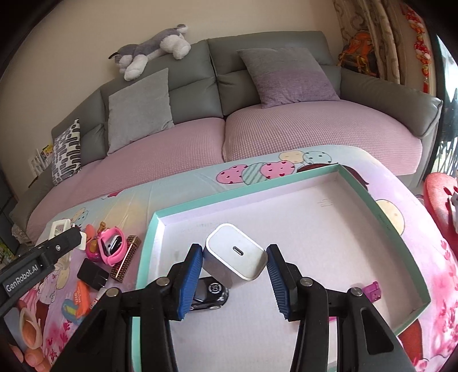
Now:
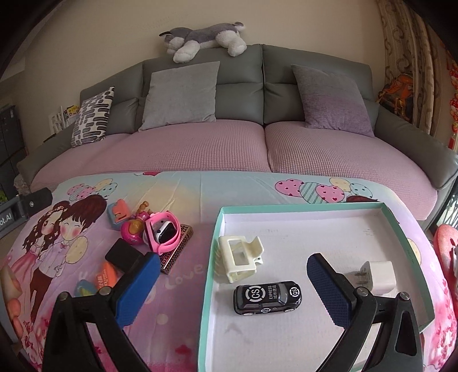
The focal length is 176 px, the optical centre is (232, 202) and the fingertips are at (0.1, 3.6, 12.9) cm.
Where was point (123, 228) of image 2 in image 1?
[86, 249]
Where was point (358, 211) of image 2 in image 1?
[310, 181]
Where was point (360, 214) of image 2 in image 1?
[314, 184]
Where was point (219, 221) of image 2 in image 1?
[153, 226]
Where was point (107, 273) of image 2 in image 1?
[80, 289]
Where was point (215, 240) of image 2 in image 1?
[147, 245]
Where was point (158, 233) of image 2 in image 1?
[109, 247]
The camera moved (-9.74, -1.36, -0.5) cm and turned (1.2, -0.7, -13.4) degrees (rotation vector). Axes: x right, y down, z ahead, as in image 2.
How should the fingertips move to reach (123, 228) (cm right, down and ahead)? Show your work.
In image 1: (86, 249)
Lens distortion: too large to triangulate
Depth ~ 22.2 cm
Right of the camera ~ -15.9 cm
Down from the camera ~ 3.9 cm
From the fingertips = (right, down, depth) - fingertips = (-15.9, 3.9, 22.2) - (0.1, 3.6, 12.9) = (-16.0, 0.3, 9.3) cm
Is that point where the fingertips would close? no
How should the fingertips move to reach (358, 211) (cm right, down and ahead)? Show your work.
In image 1: (310, 181)
Lens distortion: too large to triangulate
Depth ~ 24.3 cm
Right of the camera ~ 21.4 cm
Down from the camera ~ 1.6 cm
From the fingertips = (right, down, depth) - fingertips = (21.4, 1.6, 24.3) - (0.1, 3.6, 12.9) = (21.3, -2.0, 11.4) cm
Is that point where the fingertips would close? no
